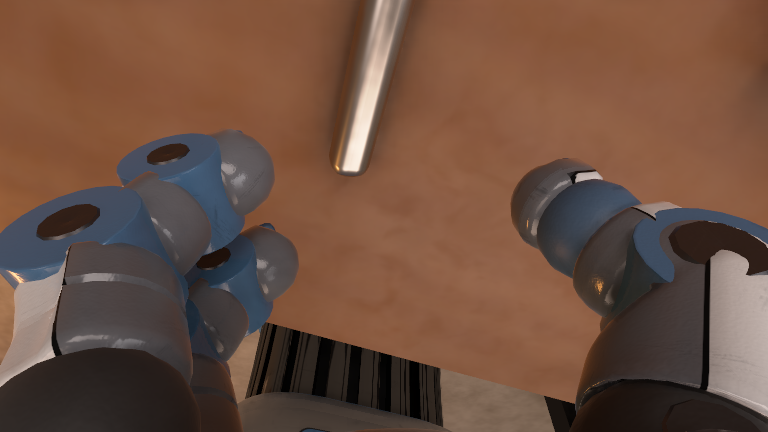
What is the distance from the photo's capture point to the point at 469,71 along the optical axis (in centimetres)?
19.0

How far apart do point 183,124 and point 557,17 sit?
7.10 inches

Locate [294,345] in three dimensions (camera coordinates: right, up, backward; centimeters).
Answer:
(-12.6, -18.2, -58.5)

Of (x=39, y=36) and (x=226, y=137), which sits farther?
(x=39, y=36)

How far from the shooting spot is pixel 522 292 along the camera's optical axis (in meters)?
0.278

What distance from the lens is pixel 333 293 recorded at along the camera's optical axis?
0.282 m

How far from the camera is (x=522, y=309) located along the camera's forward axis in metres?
0.289

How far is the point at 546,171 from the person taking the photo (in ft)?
0.330

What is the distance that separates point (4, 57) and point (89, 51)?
40 millimetres

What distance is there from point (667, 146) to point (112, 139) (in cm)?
28.3

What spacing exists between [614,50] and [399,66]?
0.095 m

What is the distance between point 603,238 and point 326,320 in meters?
0.243

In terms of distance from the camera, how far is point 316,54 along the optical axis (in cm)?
18.6

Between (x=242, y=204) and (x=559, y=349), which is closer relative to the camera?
(x=242, y=204)

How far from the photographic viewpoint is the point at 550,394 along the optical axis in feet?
1.165

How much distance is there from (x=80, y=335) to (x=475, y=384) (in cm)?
198.0

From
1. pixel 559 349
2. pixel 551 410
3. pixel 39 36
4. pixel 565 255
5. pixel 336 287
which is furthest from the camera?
pixel 551 410

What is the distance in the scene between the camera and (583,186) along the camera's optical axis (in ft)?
0.306

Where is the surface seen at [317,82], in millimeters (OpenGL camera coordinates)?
(-31, 62, -194)

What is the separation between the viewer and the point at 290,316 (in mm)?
297

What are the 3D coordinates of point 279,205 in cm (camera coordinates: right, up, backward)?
(-6.0, 0.6, -23.7)

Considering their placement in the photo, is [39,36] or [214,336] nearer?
[214,336]

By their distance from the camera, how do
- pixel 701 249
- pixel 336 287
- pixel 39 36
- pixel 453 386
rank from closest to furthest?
pixel 701 249 → pixel 39 36 → pixel 336 287 → pixel 453 386
